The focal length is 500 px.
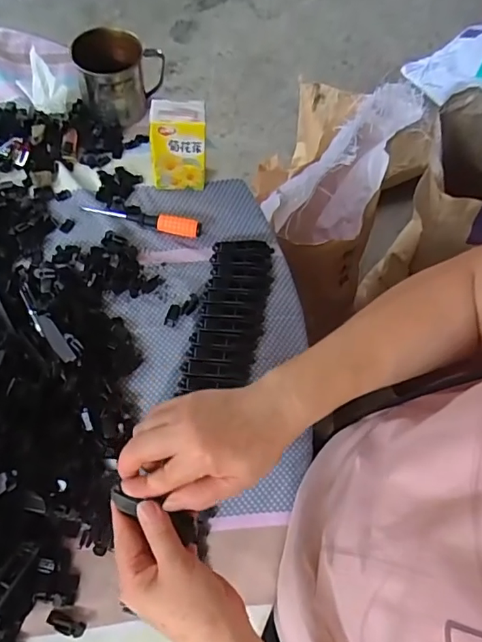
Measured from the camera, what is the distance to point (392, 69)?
2.228 meters

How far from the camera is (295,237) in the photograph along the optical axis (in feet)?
4.313

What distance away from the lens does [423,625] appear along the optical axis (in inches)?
8.98

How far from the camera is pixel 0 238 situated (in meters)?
0.602

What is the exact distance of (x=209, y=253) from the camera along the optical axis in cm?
63.6

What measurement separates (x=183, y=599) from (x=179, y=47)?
86.68 inches

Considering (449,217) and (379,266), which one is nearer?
(449,217)

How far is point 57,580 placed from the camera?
17.58 inches

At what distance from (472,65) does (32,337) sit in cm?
224.2

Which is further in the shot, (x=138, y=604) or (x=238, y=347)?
(x=238, y=347)

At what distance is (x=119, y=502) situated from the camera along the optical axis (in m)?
0.356

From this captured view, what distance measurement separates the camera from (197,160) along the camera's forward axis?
0.636m

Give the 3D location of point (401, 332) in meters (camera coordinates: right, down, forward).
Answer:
(0.123, 0.010, 0.399)

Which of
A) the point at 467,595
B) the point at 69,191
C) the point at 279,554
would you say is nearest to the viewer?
the point at 467,595

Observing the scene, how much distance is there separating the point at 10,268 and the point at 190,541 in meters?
0.398

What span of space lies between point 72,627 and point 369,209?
75.0cm

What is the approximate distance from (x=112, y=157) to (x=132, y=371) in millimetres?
321

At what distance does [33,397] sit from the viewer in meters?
0.481

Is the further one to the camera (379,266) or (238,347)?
(379,266)

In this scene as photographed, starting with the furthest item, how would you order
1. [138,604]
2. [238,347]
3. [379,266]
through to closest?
[379,266]
[238,347]
[138,604]

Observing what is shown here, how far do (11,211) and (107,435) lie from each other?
0.323 m

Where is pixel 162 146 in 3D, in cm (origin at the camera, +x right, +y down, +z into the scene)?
(-9.8, -21.2, 61.4)

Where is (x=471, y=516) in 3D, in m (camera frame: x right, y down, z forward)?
(0.112, 0.097, 0.250)
